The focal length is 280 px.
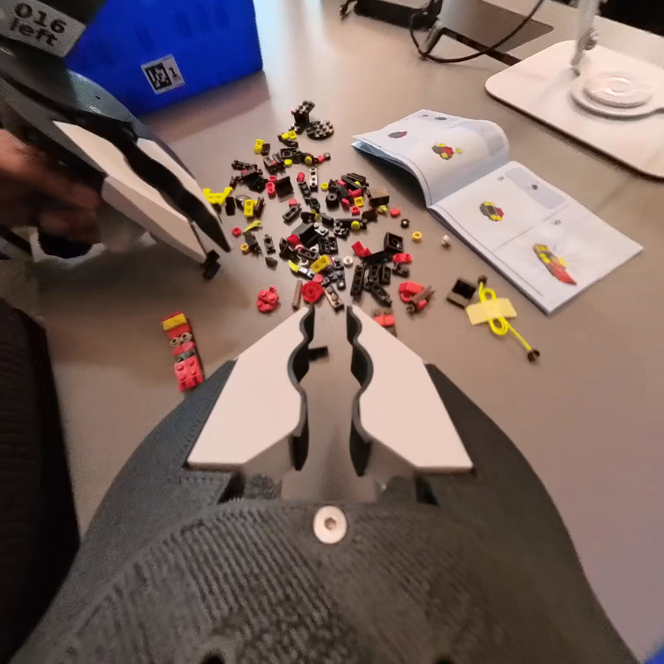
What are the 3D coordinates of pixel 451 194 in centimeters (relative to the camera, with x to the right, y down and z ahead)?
(11.2, -12.8, 26.1)

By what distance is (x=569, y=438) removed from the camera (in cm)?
17.1

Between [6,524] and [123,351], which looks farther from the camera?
[123,351]

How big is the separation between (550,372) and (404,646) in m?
0.204

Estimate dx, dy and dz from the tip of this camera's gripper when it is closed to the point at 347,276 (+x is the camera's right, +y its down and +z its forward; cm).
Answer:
(1.3, -3.3, 8.3)

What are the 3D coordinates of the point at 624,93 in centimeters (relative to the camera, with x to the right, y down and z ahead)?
(30.2, -24.6, 28.7)

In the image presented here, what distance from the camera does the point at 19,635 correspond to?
14.2 centimetres

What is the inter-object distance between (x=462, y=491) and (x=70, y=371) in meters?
0.281

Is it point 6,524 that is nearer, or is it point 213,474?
point 213,474

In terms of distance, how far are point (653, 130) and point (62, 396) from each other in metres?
0.576

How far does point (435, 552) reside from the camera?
0.153 ft

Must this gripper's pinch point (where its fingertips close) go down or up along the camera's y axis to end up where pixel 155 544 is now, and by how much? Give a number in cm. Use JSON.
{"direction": "down", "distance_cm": 5.1}

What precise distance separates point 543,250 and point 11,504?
396mm

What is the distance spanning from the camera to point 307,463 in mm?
176

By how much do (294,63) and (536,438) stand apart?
1.748 ft

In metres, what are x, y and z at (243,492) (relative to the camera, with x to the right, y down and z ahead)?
(-0.020, 0.037, 0.064)

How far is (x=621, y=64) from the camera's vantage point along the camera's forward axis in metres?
0.324

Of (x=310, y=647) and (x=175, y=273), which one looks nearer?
(x=310, y=647)

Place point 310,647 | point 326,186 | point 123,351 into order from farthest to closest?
1. point 326,186
2. point 123,351
3. point 310,647

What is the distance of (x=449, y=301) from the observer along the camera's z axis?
0.217 m

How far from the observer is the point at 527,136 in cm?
29.2

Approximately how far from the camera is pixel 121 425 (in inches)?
7.72

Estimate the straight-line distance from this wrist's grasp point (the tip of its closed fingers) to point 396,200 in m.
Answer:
0.172

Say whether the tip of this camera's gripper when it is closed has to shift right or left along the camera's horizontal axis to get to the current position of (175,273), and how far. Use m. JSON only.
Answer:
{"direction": "left", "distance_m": 0.141}

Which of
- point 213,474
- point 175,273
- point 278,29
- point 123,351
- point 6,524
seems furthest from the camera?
point 278,29

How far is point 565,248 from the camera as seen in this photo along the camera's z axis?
0.745ft

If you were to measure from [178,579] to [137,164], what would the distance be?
24.9cm
